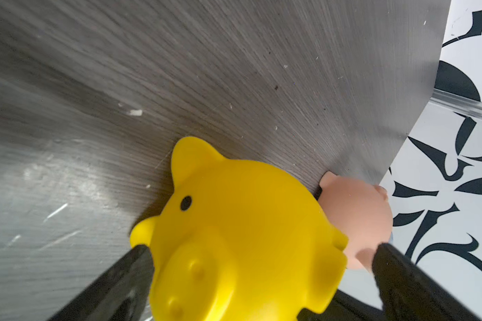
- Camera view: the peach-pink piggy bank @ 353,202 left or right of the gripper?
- Right
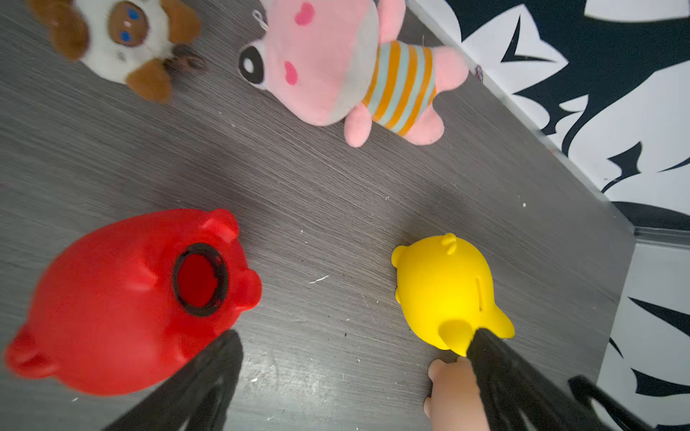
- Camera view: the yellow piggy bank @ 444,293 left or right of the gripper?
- Right
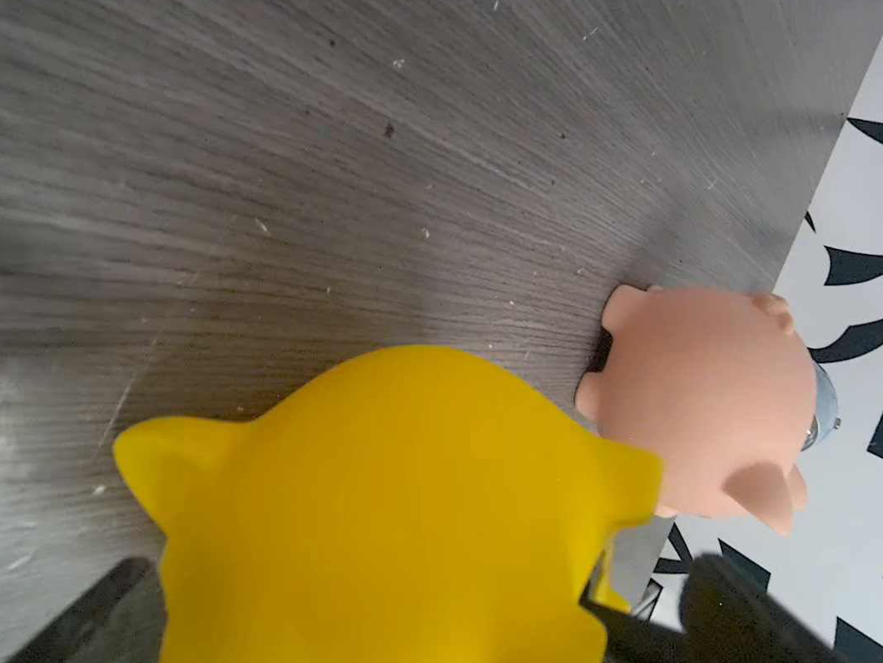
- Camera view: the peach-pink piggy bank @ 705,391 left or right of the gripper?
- Right
